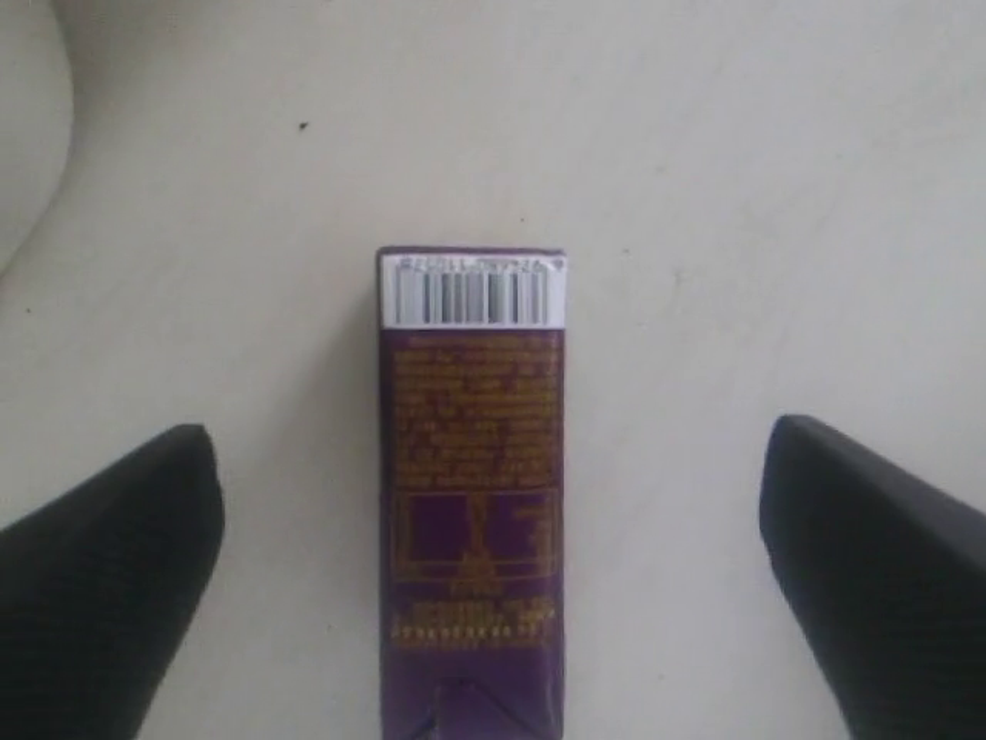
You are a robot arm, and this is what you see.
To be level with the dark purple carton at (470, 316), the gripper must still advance 1.4 centimetres.
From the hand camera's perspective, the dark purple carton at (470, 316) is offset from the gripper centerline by 3.2 centimetres up.
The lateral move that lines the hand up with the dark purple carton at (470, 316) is 0.5 centimetres to the left.
